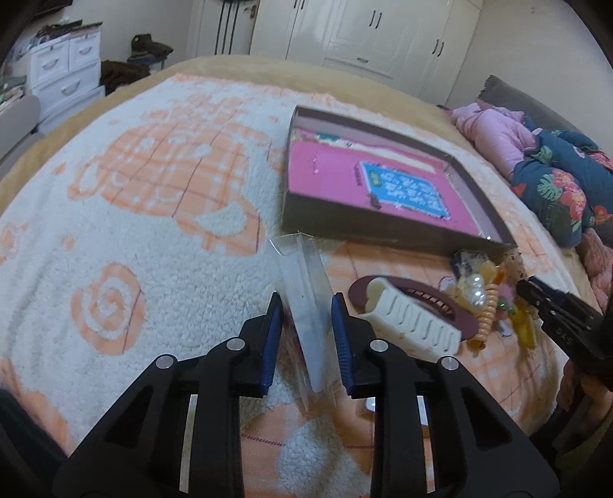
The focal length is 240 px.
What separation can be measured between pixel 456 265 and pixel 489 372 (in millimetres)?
116

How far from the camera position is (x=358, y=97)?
66.3 cm

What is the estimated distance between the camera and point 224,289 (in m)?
0.142

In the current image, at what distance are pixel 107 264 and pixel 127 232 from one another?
0.033 metres

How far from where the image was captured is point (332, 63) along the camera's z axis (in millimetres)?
1976

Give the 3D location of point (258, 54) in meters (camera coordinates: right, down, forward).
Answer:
(-0.511, -2.006, 1.873)

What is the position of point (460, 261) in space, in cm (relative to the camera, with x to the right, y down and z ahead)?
(15.7, 1.8, 20.4)

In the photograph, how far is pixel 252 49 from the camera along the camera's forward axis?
1814mm

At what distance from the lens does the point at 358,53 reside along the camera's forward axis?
6.148ft

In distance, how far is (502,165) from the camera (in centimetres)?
61.9

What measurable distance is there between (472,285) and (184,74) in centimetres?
88.3

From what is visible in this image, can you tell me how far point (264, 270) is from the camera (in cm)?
16.1

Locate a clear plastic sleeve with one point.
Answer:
(306, 303)

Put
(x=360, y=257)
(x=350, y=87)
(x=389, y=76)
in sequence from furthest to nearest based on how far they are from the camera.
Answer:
(x=389, y=76), (x=350, y=87), (x=360, y=257)

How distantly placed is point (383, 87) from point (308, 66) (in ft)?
1.536

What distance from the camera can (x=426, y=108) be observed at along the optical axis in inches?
44.71

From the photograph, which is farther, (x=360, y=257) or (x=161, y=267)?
(x=360, y=257)

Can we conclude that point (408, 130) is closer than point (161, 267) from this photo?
No
